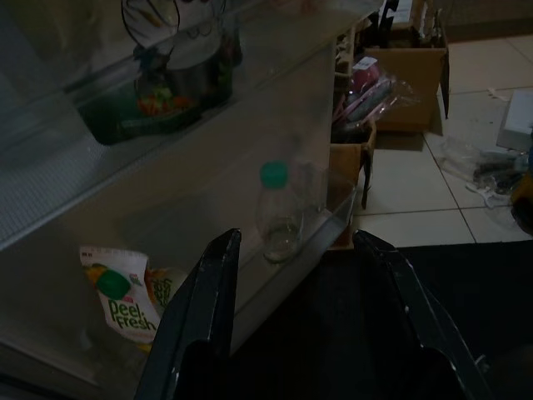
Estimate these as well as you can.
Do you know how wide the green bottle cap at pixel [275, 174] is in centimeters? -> Around 3.1 cm across.
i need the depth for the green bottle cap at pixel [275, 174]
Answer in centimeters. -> The depth is 37.9 cm.
